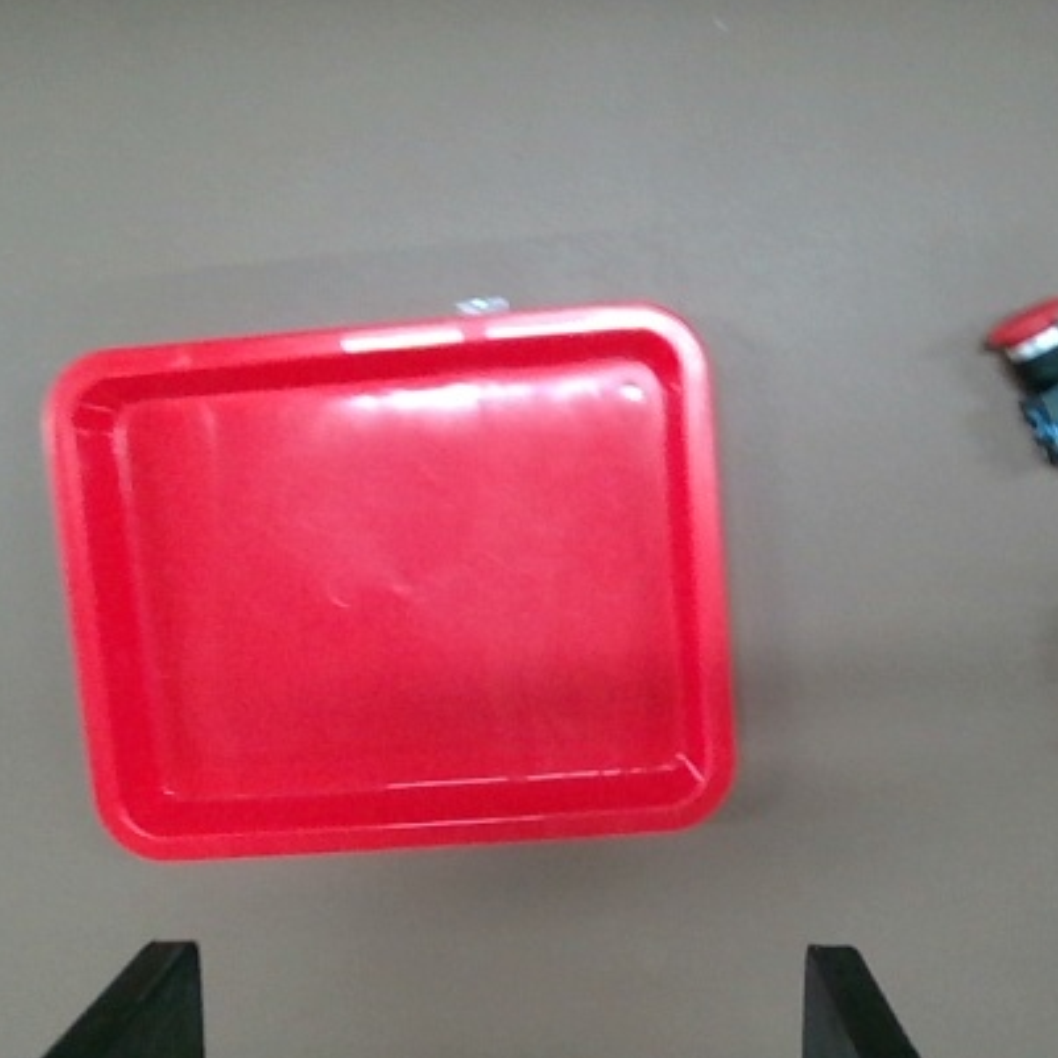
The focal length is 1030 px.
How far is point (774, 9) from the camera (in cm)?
49.7
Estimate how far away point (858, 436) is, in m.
0.519
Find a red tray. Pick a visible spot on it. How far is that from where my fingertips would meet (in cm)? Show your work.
Where the fingertips would meet: at (506, 968), depth: about 16.4 cm
Red tray: at (394, 576), depth: about 53.5 cm
Ahead = object depth - fingertip depth = 53.5 - 16.4 = 37.1 cm
Right of the fingertips: about -8.1 cm
Down from the fingertips: about -6.5 cm
Distance = sqrt(ahead^2 + right^2 + down^2) = sqrt(37.1^2 + (-8.1)^2 + (-6.5)^2) = 38.5 cm
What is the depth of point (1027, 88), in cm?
49.7
